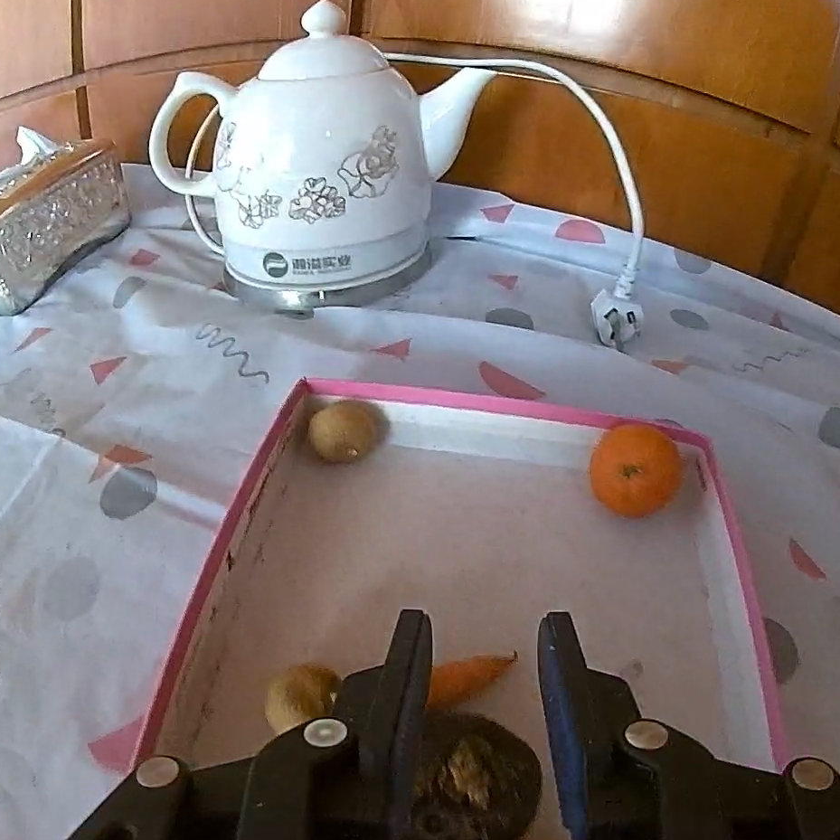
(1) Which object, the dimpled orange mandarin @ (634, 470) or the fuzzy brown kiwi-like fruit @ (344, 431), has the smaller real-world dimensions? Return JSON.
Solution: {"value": "fuzzy brown kiwi-like fruit"}
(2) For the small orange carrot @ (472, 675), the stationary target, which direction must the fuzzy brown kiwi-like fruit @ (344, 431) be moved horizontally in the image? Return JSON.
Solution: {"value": "right"}
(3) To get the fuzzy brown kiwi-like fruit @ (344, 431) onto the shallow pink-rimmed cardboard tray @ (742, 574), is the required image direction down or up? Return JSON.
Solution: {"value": "down"}
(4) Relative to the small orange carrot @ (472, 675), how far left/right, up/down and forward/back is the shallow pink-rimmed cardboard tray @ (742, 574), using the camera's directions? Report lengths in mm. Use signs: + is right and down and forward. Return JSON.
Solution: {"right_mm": 100, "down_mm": -27, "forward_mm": 18}
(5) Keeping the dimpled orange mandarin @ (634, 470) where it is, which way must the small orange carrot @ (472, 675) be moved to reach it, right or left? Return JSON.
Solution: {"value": "right"}
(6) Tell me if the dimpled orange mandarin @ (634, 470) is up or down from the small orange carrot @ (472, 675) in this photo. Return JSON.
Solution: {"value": "up"}
